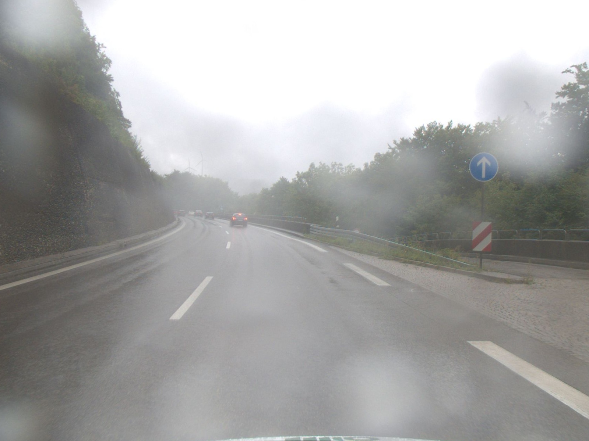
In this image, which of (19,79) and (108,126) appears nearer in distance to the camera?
(19,79)

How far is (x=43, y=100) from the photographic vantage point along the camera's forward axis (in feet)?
75.6

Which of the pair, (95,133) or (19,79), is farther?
(95,133)

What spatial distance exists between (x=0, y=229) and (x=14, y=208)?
4.63ft

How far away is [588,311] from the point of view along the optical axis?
32.9 ft

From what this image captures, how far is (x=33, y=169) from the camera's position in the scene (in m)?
19.7

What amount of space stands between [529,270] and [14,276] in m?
12.9

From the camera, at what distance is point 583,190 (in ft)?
104

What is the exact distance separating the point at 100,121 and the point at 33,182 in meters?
14.7

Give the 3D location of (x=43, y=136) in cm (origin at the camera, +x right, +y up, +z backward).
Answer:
(-915, 293, -2179)

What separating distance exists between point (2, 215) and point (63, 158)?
793 centimetres

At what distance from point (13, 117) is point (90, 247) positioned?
6.23 m

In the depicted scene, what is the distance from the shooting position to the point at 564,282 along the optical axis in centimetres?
1445

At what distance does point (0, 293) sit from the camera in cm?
1153

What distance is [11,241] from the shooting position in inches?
644

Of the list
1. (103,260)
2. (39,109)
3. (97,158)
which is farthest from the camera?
(97,158)

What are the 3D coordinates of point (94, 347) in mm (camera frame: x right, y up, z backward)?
(-2276, -1381, -6785)

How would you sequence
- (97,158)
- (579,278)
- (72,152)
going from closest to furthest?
(579,278) < (72,152) < (97,158)

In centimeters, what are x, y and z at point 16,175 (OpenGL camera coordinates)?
(-847, 132, -1819)

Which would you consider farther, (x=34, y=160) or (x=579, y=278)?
(x=34, y=160)

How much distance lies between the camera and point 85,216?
24262 millimetres

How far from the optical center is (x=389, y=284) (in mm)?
13379

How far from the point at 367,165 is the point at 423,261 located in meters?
52.0
